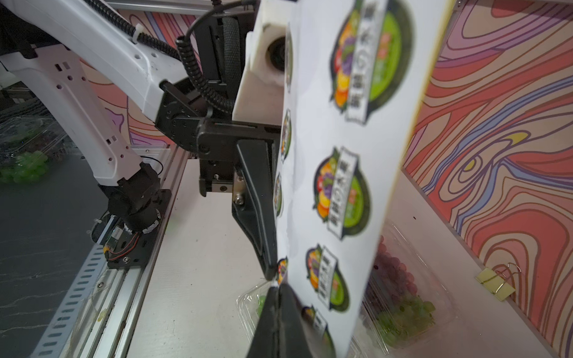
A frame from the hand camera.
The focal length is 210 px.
Using depth, how far is the surface at x=450, y=79 from the surface at x=338, y=41? Answer in a sentence.
=> The straight-line distance between the surface at x=450, y=79 and the surface at x=338, y=41 is 731 mm.
Tell me how far it is between the surface at x=425, y=264 and the surface at x=43, y=283. Answer in a sentence.
=> The surface at x=425, y=264 and the surface at x=43, y=283 sit about 759 mm from each other.
between the surface at x=38, y=73 and the surface at x=43, y=283 which is further from camera
Answer in a sentence.
=> From the camera's viewpoint, the farther of the surface at x=38, y=73 and the surface at x=43, y=283 is the surface at x=43, y=283.
Depth of the surface at x=31, y=34 from the viewer? Answer in a sentence.
=> The distance from the camera to the surface at x=31, y=34 is 234 mm.
Report the point-to-point distance between the surface at x=31, y=34 and the surface at x=38, y=73. Answer in a sentence.
=> The vector from the surface at x=31, y=34 to the surface at x=38, y=73 has a length of 40 mm.
distance camera the surface at x=450, y=79
Answer in a sentence.
=> In this image, the depth of the surface at x=450, y=79 is roughly 592 mm.
From where this photo was taken, how far away is the surface at x=338, y=41? Answer in a sentence.
=> Looking through the camera, the surface at x=338, y=41 is about 53 mm away.
How far away from the viewer does the surface at x=217, y=165 sit? Answer in a sentence.
=> The image puts the surface at x=217, y=165 at a depth of 182 mm.
